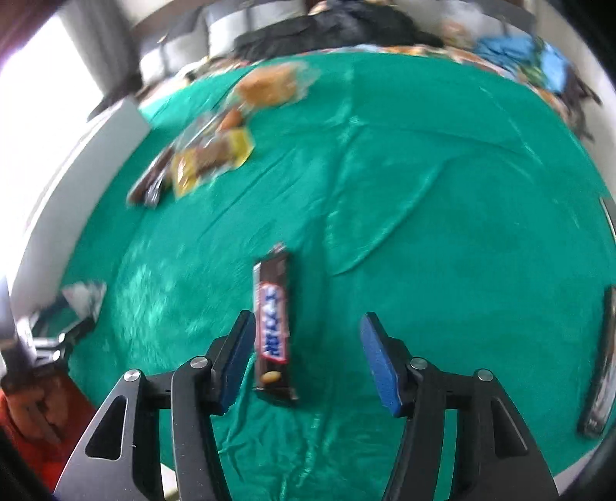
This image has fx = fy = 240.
Taking depth into account, what's the distance between the green tablecloth located at (442, 251) and the yellow packet located at (210, 162)? (in cm)
Answer: 24.4
How far is the wrapped cake located at (269, 87) away from the brown chocolate bar located at (273, 323)? (in cm)
Answer: 28.5
Work out how far the brown chocolate bar located at (273, 323) is from the camera's viewpoint. (in cm)
Answer: 14.3
What's the z-distance of the wrapped cake located at (269, 87) from the camera? (in cm)
Answer: 25.3
Identify whichever of the green tablecloth located at (442, 251) and the yellow packet located at (210, 162) lies farther from the camera.
Answer: yellow packet
Length of the straight line joining the point at (506, 293) and the point at (495, 332)? (in cm)
Answer: 3.1
How far from the point at (358, 440) is the point at (472, 101)? (in cm)
Answer: 42.8
